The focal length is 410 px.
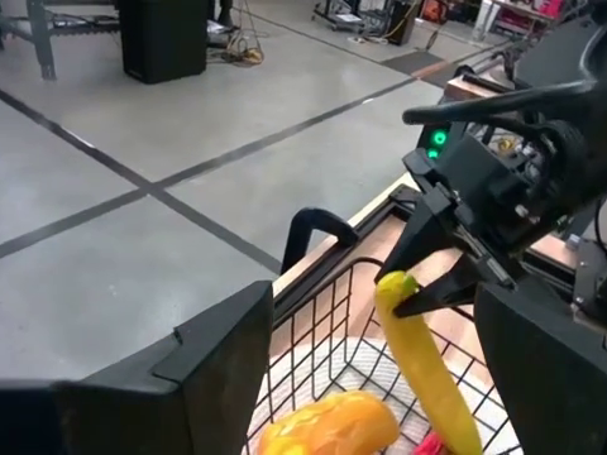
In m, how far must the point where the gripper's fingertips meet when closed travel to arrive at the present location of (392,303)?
0.154

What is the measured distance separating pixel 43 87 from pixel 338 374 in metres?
3.150

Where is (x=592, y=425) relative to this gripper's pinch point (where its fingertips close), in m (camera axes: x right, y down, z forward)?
(0.025, 0.012, -0.047)

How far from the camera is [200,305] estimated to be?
158.8 centimetres

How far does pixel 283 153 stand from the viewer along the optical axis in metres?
2.670

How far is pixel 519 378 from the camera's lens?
0.267 feet

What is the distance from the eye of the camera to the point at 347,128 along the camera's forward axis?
3191 mm

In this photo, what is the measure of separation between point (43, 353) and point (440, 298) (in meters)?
1.447

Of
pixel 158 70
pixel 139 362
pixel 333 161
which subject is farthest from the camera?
pixel 158 70

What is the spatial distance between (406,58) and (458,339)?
497.9 cm

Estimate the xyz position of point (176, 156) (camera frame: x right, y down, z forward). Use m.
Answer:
(-0.723, -0.411, 2.443)

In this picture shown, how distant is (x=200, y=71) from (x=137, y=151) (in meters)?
1.499

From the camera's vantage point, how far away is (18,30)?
319.2 centimetres

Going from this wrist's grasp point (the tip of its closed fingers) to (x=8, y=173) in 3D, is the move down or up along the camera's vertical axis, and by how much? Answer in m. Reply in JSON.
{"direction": "up", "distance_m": 0.270}

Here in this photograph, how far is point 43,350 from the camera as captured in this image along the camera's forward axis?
1.345 m

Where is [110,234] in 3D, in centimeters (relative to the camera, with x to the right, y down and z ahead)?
(-81.2, 3.0, 182.4)

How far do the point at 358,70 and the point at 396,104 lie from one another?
0.901 meters

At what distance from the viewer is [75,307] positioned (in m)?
1.496

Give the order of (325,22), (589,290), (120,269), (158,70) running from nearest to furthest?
(589,290) → (120,269) → (158,70) → (325,22)

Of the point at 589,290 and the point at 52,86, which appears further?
the point at 52,86

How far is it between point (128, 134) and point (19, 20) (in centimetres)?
155.6

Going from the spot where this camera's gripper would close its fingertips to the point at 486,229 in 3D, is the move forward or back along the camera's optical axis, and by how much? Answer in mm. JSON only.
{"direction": "forward", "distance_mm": 128}

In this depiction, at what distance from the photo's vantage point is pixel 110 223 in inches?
74.18

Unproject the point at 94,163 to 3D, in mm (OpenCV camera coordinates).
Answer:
(-1076, -331, 2235)

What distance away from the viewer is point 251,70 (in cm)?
388.2

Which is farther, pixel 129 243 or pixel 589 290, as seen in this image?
pixel 129 243

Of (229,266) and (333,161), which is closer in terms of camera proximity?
(229,266)
